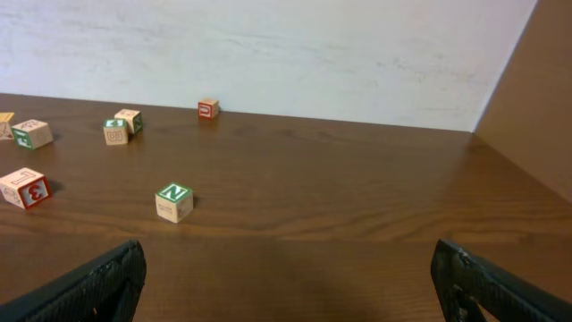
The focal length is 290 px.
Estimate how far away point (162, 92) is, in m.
0.57
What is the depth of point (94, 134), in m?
0.46
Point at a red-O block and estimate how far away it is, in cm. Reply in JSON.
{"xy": [24, 187], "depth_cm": 30.5}
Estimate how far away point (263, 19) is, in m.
0.52
